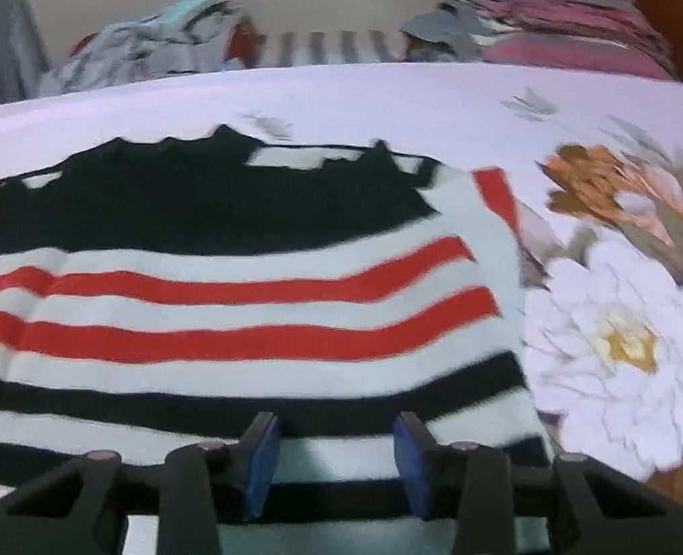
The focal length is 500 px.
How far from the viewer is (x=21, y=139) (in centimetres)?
40.6

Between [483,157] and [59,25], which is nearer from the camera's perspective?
[483,157]

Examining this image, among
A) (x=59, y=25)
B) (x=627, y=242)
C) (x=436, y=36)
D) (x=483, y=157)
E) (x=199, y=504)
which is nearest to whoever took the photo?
(x=199, y=504)

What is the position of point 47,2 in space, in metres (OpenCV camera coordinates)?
(-1.147, -1.105, 1.495)

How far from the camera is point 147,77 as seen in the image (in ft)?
3.905

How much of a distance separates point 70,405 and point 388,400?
128 millimetres

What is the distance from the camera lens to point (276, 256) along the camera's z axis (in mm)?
244

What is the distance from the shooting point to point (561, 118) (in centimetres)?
39.1

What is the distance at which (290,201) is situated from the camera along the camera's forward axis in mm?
281

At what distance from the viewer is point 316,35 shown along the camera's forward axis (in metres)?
1.600

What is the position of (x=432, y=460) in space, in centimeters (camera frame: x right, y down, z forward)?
(1.8, 3.7, 9.4)

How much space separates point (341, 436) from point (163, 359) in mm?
82

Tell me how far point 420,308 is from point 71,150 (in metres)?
0.334

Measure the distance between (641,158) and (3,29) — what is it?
2071 mm

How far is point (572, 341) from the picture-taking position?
0.708 ft

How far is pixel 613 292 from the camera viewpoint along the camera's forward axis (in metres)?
0.238

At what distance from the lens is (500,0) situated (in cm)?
89.2

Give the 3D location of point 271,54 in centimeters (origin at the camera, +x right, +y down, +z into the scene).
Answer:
(-22.0, -70.6, 145.9)

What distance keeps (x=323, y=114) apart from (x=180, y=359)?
26.3 centimetres

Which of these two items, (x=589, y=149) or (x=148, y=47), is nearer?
(x=589, y=149)

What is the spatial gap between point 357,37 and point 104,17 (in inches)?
38.40

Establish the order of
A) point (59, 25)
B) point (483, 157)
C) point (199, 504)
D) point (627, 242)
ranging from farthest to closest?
point (59, 25)
point (483, 157)
point (627, 242)
point (199, 504)

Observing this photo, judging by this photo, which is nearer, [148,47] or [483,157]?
[483,157]
